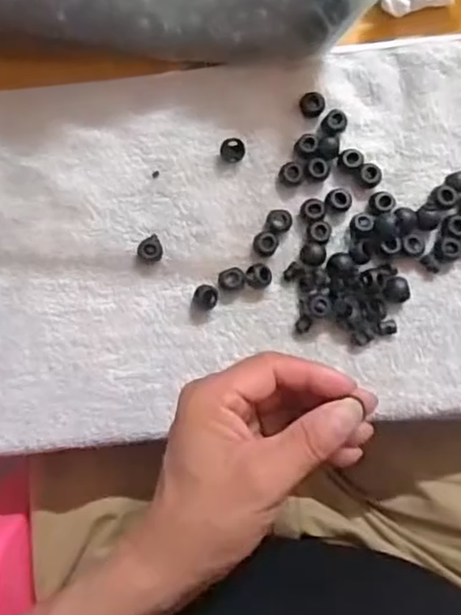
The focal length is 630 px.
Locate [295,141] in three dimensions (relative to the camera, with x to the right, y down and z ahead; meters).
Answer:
(0.039, -0.105, 0.397)

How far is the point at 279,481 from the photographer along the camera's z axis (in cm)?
30.6

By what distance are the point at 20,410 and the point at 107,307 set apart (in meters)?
0.081

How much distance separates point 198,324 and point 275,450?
10.9cm

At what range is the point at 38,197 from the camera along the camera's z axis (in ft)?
1.263

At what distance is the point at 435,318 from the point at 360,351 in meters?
0.049

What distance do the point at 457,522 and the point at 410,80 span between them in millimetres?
287

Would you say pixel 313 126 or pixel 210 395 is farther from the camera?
pixel 313 126

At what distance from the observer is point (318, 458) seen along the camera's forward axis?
1.045 ft

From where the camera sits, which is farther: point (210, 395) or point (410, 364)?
point (410, 364)

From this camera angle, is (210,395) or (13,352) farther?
(13,352)

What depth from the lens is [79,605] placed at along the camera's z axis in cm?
31.6

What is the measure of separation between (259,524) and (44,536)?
19.4 cm

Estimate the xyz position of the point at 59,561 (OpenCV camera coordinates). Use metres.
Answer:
(-0.115, 0.166, 0.424)

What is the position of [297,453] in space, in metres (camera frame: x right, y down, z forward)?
(0.030, 0.067, 0.311)

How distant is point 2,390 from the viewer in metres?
0.377

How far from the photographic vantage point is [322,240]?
39.1 cm

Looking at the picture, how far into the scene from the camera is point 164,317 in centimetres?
39.0

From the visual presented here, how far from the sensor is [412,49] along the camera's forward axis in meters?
0.409

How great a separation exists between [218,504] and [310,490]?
0.722 ft

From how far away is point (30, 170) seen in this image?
386 mm
